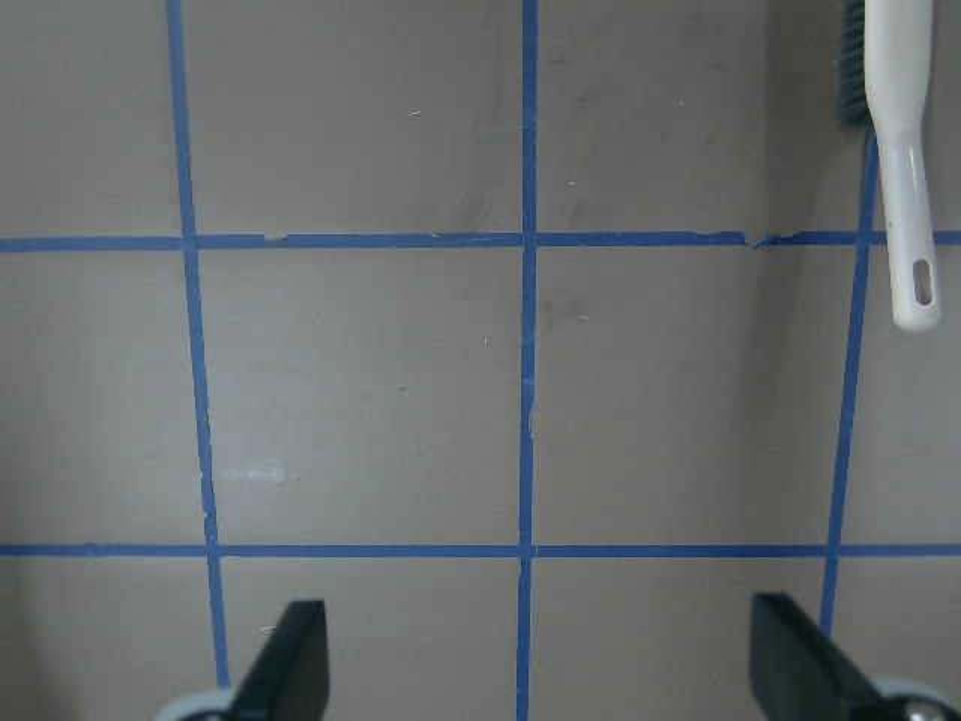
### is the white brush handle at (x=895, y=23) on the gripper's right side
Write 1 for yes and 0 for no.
1

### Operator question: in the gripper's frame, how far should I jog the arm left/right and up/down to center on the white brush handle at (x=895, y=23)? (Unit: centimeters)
Right by 23.3 centimeters; up by 23.4 centimeters.

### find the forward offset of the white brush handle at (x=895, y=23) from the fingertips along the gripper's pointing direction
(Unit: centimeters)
28.4 centimeters.

